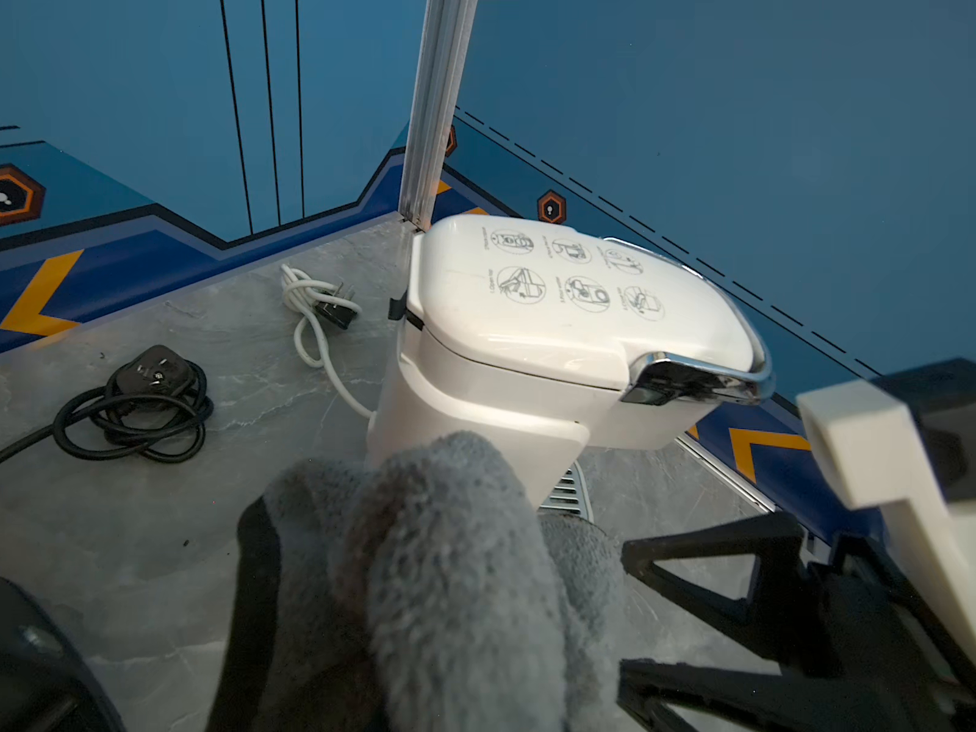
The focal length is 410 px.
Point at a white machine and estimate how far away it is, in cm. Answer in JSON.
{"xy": [567, 344], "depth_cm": 18.2}
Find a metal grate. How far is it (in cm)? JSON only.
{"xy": [567, 499], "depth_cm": 40.0}
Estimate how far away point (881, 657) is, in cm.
13.2
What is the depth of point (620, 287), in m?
0.208
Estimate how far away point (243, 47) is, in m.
0.380
